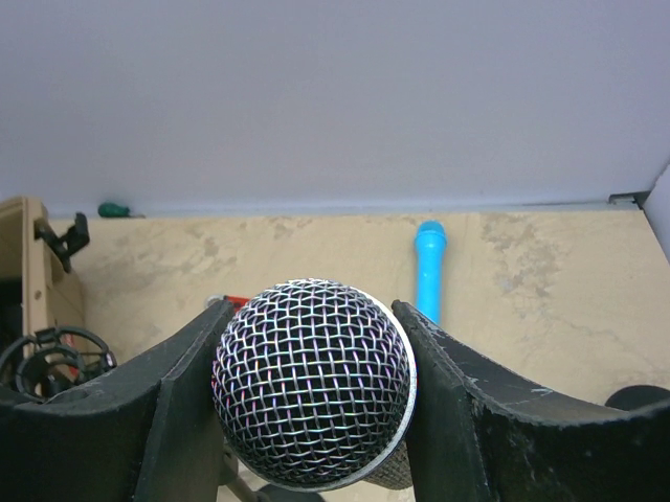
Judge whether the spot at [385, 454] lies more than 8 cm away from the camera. yes
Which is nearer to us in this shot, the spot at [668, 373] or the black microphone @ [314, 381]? black microphone @ [314, 381]
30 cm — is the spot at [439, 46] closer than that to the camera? no
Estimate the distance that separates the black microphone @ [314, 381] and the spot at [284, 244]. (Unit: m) 0.676
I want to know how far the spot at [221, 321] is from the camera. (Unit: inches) 4.8
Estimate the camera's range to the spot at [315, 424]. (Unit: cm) 9.6
